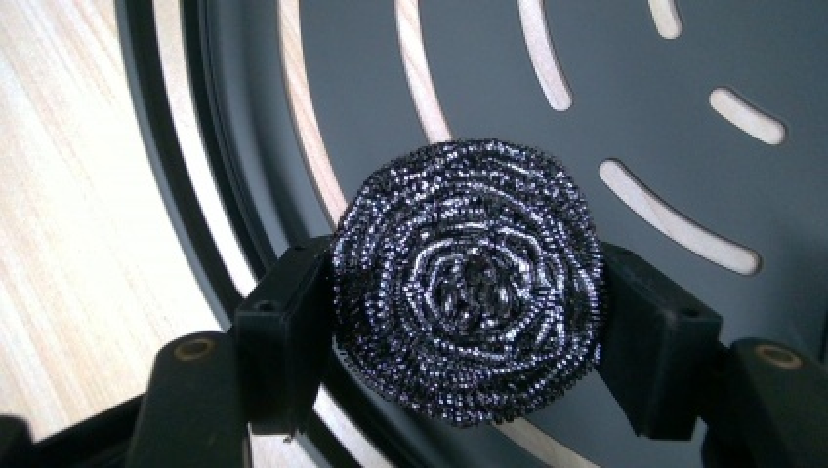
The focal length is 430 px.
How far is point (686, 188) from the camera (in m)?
0.133
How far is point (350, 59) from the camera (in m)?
0.142
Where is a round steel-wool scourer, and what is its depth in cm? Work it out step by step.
Location: (467, 260)
Opposite edges: (459, 143), (477, 421)
Size in the image = sqrt((477 - 459)^2 + (421 - 143)^2) = 279 px
Physical size ≈ 4.6 cm
Distance from the camera = focal length * physical size / size in the image = 430 * 4.6 / 279 = 7.1 cm
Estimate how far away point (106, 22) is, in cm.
15.0
